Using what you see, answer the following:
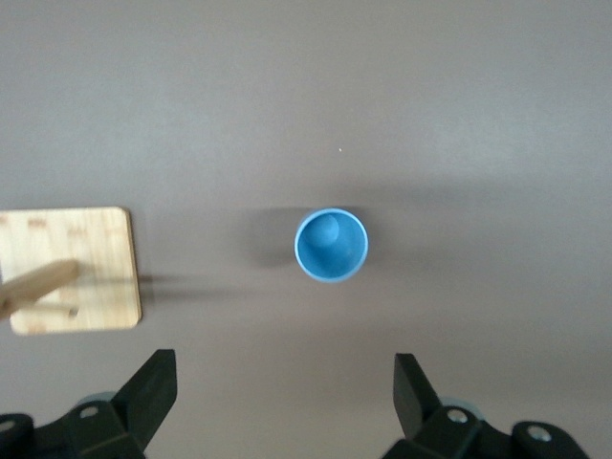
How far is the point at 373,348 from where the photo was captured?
0.537 metres

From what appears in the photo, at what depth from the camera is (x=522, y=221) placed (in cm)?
52.3

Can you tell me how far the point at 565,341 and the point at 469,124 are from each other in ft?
1.203

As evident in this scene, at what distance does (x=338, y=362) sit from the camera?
0.536 m

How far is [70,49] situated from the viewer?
434 millimetres

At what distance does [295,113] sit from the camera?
47.0cm

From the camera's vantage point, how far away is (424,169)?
0.498 meters

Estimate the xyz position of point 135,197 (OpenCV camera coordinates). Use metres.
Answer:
(-0.221, -0.046, 0.470)

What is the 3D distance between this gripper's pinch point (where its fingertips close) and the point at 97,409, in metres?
0.078

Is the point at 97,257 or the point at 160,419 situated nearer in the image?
the point at 160,419

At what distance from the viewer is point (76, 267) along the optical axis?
1.522 ft

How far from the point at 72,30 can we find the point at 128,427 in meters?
0.489

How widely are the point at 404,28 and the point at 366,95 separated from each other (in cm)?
9.5

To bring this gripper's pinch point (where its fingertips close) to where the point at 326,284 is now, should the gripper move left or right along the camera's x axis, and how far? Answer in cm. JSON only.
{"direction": "right", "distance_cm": 3.5}

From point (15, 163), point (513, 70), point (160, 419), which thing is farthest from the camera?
point (513, 70)

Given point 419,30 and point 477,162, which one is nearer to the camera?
point 419,30

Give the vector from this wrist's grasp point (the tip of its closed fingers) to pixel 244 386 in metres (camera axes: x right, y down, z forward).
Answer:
(-0.082, 0.158, 0.365)

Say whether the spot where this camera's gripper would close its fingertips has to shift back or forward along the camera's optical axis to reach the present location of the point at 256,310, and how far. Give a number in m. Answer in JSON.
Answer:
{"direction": "forward", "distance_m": 0.347}

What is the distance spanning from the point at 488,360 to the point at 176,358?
458 mm

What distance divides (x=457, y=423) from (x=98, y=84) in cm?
50.8

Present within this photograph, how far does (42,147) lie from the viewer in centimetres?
45.0

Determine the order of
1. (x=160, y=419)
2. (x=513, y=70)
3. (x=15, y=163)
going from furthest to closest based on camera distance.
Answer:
1. (x=513, y=70)
2. (x=15, y=163)
3. (x=160, y=419)

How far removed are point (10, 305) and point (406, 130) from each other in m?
0.476

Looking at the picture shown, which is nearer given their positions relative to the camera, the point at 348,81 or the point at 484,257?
the point at 348,81

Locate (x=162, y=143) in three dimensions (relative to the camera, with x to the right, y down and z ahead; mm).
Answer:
(-184, -112, 462)

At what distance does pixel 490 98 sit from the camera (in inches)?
19.24

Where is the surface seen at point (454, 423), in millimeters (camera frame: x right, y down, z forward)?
(40, 52, 101)
